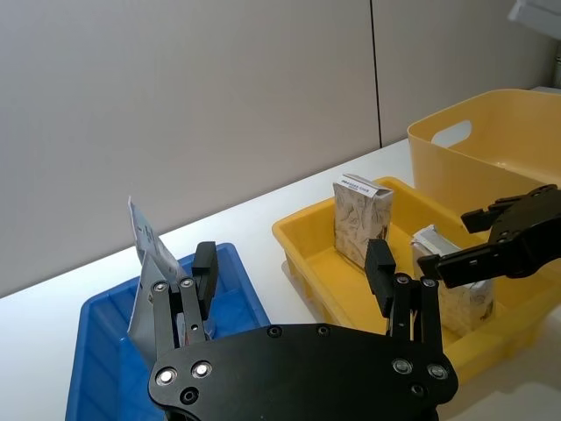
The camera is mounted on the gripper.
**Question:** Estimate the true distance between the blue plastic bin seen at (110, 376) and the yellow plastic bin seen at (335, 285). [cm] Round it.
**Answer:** 27 centimetres

